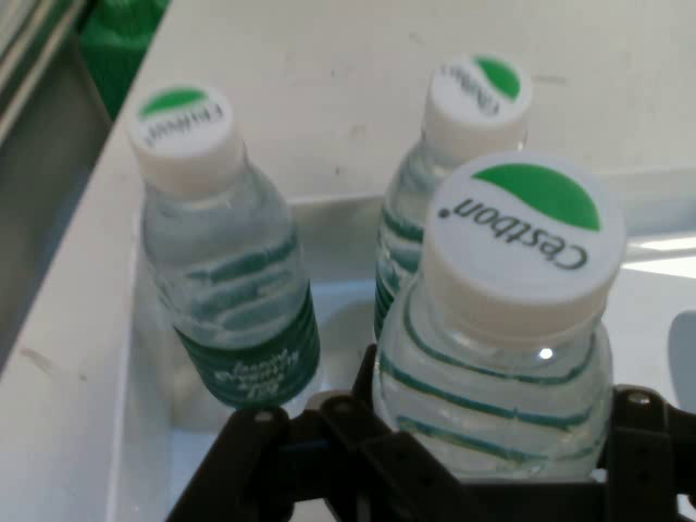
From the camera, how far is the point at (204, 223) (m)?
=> I'd estimate 0.209m.
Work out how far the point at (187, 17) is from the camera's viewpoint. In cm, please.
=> 52.7cm from the camera.
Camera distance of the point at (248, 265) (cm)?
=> Looks like 22.7cm.
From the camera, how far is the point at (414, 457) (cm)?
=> Approximately 10.8cm.
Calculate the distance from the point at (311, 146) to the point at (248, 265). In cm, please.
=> Best guess: 23.4cm.
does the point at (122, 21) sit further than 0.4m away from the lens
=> yes
